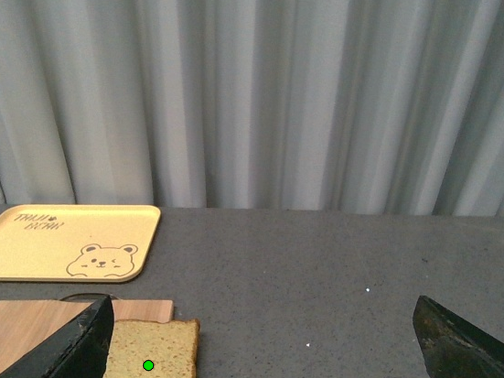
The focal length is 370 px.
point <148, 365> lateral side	left
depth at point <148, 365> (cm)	38.9
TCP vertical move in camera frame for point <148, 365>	down
